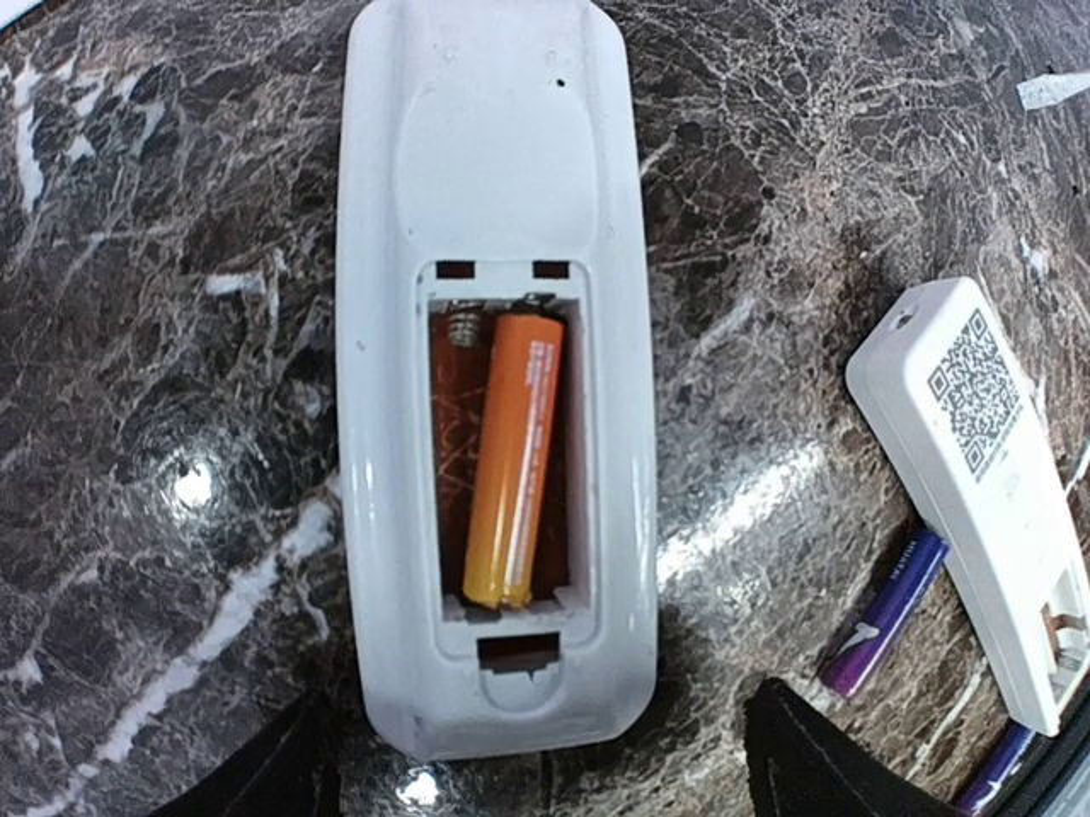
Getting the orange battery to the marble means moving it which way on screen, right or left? Right.
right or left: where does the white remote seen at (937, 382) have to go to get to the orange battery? Left.
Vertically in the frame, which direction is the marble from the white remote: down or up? Up.
